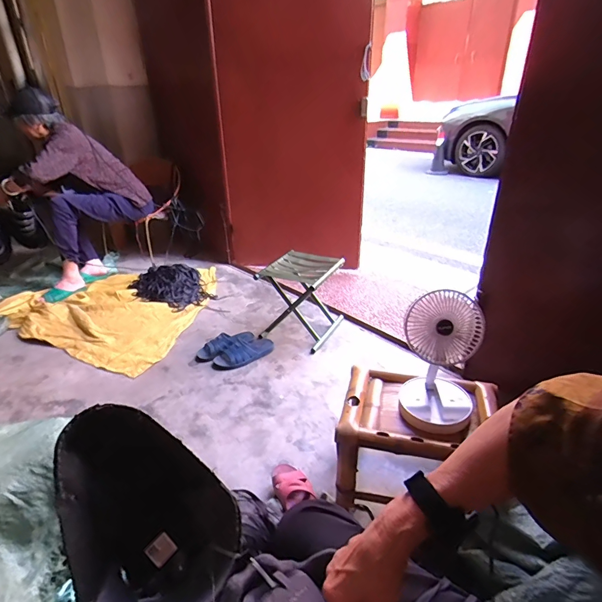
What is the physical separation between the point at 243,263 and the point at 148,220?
0.615 metres

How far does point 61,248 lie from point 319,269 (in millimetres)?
1399

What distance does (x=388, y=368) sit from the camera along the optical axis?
150.9 centimetres

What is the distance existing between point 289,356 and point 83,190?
1540 millimetres

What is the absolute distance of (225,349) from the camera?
153.5cm

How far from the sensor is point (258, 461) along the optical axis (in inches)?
43.71

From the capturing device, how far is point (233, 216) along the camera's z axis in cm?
233.1

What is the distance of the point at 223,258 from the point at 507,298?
1.624 meters

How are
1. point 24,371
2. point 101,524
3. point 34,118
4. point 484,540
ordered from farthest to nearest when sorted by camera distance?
point 34,118
point 24,371
point 484,540
point 101,524

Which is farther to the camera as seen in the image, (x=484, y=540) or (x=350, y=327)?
(x=350, y=327)

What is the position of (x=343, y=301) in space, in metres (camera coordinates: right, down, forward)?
(0.219, 0.001, 2.021)

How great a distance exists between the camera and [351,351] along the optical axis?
1.582 metres

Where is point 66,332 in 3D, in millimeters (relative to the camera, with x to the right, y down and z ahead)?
(-1045, 141, 1747)

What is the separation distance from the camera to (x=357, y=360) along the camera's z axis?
4.957ft

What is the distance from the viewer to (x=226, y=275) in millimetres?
2295

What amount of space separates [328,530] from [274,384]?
94.2 centimetres

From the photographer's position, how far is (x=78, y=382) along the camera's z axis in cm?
144.6

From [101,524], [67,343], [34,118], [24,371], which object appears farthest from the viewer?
[34,118]

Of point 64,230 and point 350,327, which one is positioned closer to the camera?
point 350,327

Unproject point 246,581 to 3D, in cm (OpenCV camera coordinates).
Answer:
(-5.6, 28.9, 40.3)

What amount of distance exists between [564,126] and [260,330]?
128.9cm

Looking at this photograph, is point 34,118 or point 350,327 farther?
point 34,118

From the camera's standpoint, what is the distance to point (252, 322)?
70.54 inches
